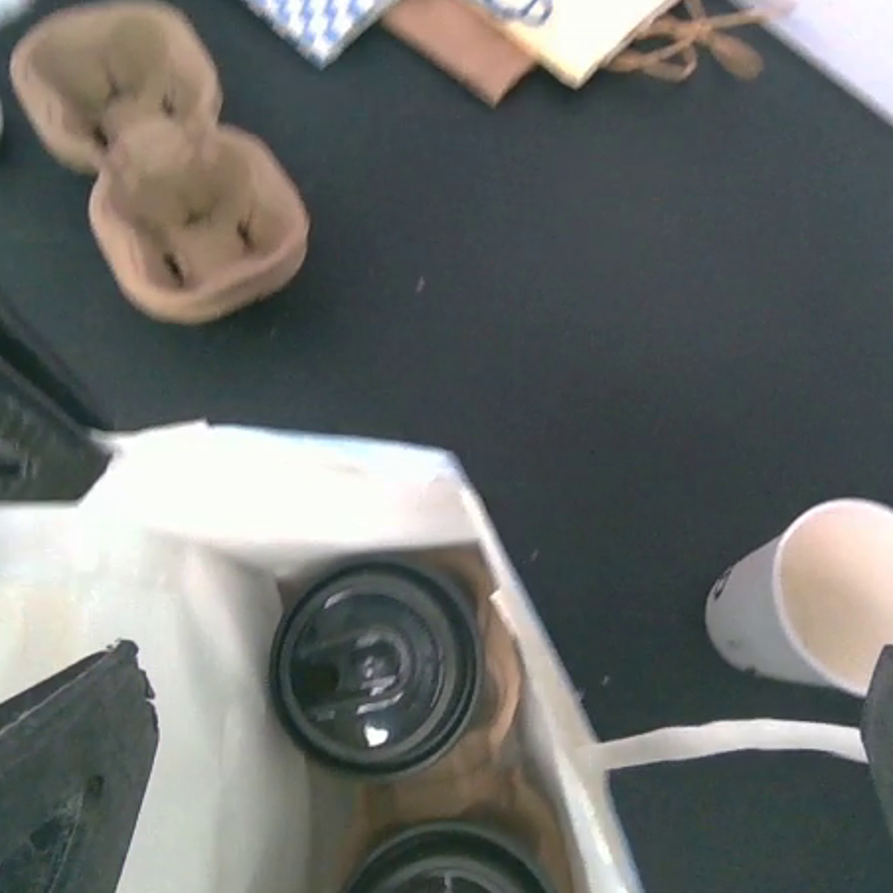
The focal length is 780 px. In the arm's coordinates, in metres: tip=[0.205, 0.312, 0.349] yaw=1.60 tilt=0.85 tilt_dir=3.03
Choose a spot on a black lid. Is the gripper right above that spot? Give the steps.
Black lid: pixel (378, 660)
Going straight down, the gripper lands at: (411, 720)
Error right in the image ≈ -0.014 m
Error up in the image ≈ 0.023 m
Image right, in the arm's axes = (cos(yaw), sin(yaw)) = (cos(1.60), sin(1.60)) = (-0.029, 1.000)
Image up, in the arm's axes = (-sin(yaw), cos(yaw)) = (-1.000, -0.029)
Move = error right * image right + error up * image up = -0.014 * (-0.029, 1.000) + 0.023 * (-1.000, -0.029) = (-0.023, -0.015) m
Goal = tip + move = (0.205, 0.312) + (-0.023, -0.015) = (0.182, 0.297) m
Length of the move = sqrt((-0.023)^2 + (-0.015)^2) = 0.027 m
Lined up (within 0.02 m)? 0.027 >= 0.02, so no
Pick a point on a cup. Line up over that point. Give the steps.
Cup: pixel (852, 581)
Going straight down, the gripper lands at: (411, 720)
Error right in the image ≈ 0.216 m
Error up in the image ≈ 0.066 m
Image right, in the arm's axes = (cos(yaw), sin(yaw)) = (cos(1.60), sin(1.60)) = (-0.029, 1.000)
Image up, in the arm's axes = (-sin(yaw), cos(yaw)) = (-1.000, -0.029)
Move = error right * image right + error up * image up = 0.216 * (-0.029, 1.000) + 0.066 * (-1.000, -0.029) = (-0.072, 0.214) m
Goal = tip + move = (0.205, 0.312) + (-0.072, 0.214) = (0.133, 0.526) m
Length of the move = sqrt((-0.072)^2 + 0.214^2) = 0.226 m
Already lined up (within 0.02 m)? 0.226 >= 0.02, so no
